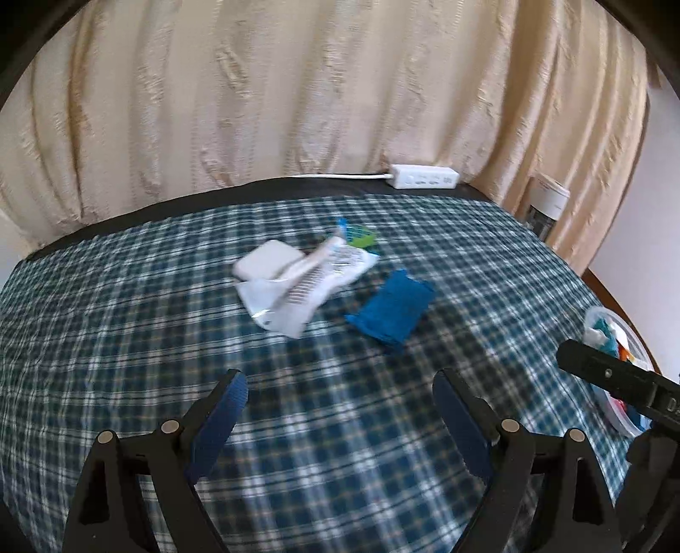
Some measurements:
Q1. What's the range from the camera to the blue cloth?
[A] 49.3 cm
[B] 22.8 cm
A1. B

Q2. distance from camera to the white packets?
[A] 11.6 cm
[B] 3.5 cm
[C] 6.4 cm
[D] 21.0 cm
A2. D

Q3. Looking at the picture, what's the actual width of the blue cloth?
[A] 9.9 cm
[B] 2.1 cm
[C] 4.6 cm
A3. C

